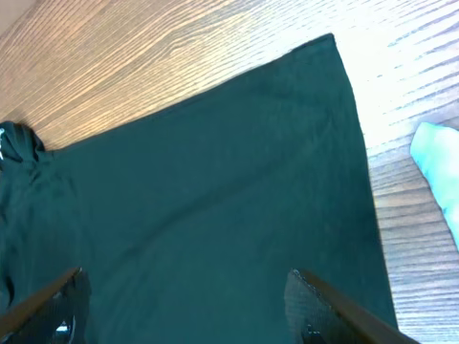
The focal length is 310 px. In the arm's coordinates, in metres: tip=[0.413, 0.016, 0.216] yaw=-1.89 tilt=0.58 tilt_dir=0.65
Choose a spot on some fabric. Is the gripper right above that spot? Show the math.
Fabric: at (211, 197)
Going straight down, the gripper lands at: (300, 185)
Error right in the image ≈ -0.092 m
Error up in the image ≈ -0.020 m
Image right, in the arm's axes = (cos(yaw), sin(yaw)) = (cos(-1.89), sin(-1.89)) = (-0.314, -0.949)
Image up, in the arm's axes = (-sin(yaw), cos(yaw)) = (0.949, -0.314)
Move = error right × image right + error up × image up = -0.092 × (-0.314, -0.949) + (-0.020) × (0.949, -0.314) = (0.010, 0.094) m
New position = tip + move = (0.413, 0.016) + (0.010, 0.094) = (0.423, 0.110) m
Length of the move = √(0.010² + 0.094²) = 0.095 m
Lined up (within 0.02 m)? 0.095 ≥ 0.02, so no
